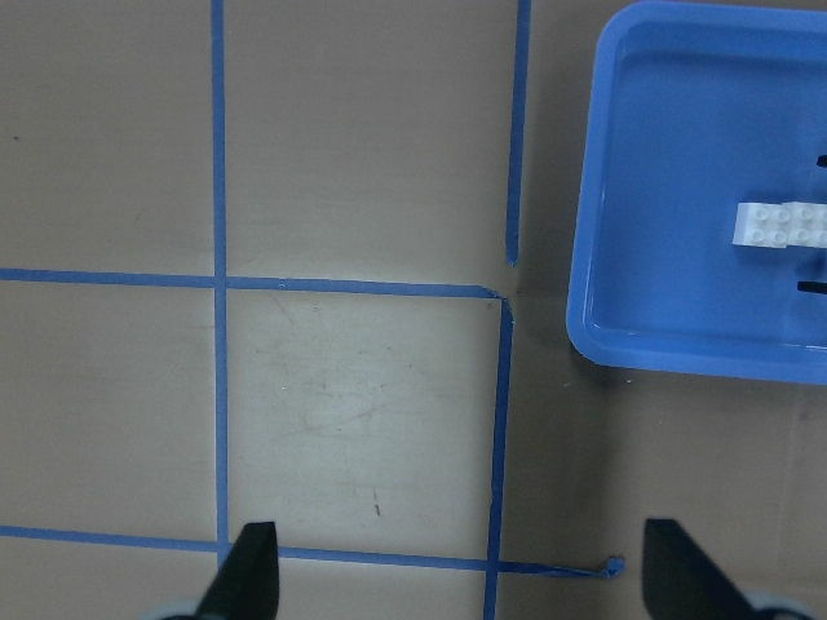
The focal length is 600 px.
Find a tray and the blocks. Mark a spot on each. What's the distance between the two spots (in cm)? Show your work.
Tray: at (673, 194), depth ≈ 47.2 cm
Blocks: at (782, 225), depth ≈ 45.1 cm
Difference across the image ≈ 7.8 cm
Depth difference = 47.2 − 45.1 = 2.1 cm
Straight-line distance = √(difference across the image² + depth difference²) = √(7.8² + 2.1²) = 8.1 cm
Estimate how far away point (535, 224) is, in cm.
48.3
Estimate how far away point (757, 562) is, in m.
0.509
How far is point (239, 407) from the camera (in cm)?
52.1
